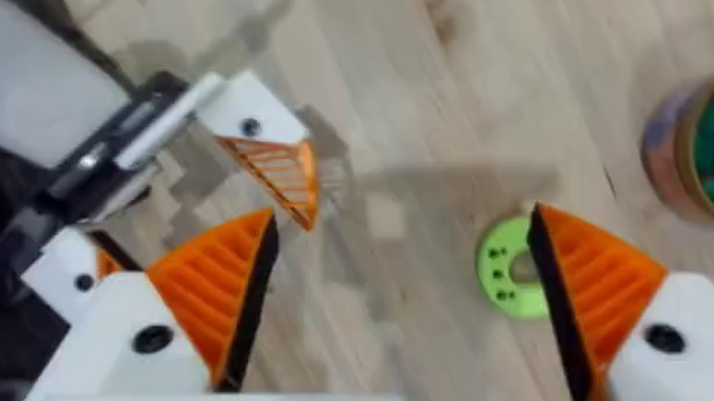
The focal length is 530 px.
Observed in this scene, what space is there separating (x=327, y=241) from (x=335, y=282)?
0.038 m

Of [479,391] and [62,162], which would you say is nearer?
[62,162]

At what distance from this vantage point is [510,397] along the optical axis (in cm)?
48.6

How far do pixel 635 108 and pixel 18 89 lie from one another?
451 millimetres

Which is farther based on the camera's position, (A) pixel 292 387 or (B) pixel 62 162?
(A) pixel 292 387

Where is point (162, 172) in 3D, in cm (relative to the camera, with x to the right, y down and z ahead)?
(-17.4, -2.5, 49.4)

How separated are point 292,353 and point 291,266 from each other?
0.082 meters

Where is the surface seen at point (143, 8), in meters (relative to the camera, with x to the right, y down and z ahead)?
(-0.186, -0.169, 0.482)

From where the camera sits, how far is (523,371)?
484 millimetres

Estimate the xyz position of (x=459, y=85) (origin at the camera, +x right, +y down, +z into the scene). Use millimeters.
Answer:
(91, -102, 467)

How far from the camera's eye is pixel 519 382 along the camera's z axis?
48.5cm

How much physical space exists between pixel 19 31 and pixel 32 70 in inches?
0.72

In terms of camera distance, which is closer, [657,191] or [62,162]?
[62,162]

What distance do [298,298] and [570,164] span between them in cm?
27.4

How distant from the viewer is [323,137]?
480mm

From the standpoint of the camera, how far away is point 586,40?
0.456m

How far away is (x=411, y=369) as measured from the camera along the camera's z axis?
19.34 inches

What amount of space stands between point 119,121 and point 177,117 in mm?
29

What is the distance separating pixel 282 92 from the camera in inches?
18.88

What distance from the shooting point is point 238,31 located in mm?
477

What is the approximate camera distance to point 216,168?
0.490 m
